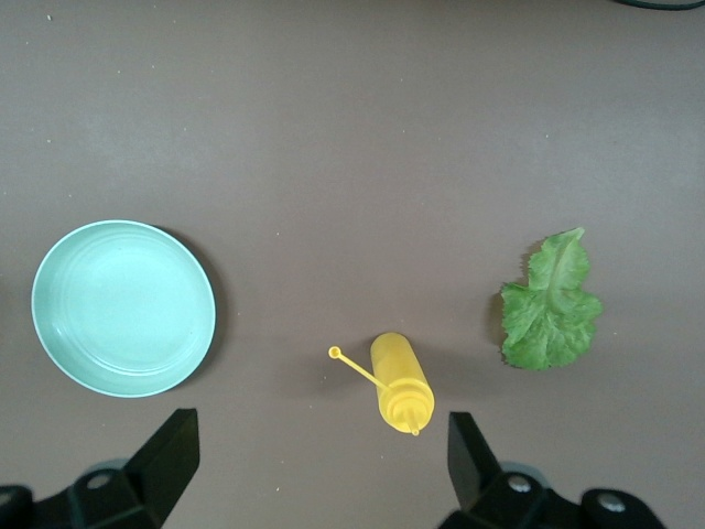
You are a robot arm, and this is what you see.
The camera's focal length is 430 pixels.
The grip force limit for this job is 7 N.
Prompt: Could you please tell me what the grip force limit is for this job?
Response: 7 N

Prompt: Of the yellow squeeze bottle @ (399, 386) and the mint-green plate @ (123, 310), which has the smaller depth?
Response: yellow squeeze bottle

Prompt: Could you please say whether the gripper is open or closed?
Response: The gripper is open.

Prompt: Next, the distance between the spot at pixel (618, 424) and the mint-green plate @ (123, 310). Report lengths in m.
Response: 0.603

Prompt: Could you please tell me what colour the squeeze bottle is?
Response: The squeeze bottle is yellow.

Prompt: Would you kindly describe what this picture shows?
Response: A mint-green plate, a yellow squeeze bottle and a ruffled green leaf lie on a grey-brown surface, with two black gripper fingers at the bottom edge.

Prompt: i need the depth for the spot at pixel (349, 50)
Report lengths in m.
Response: 0.450

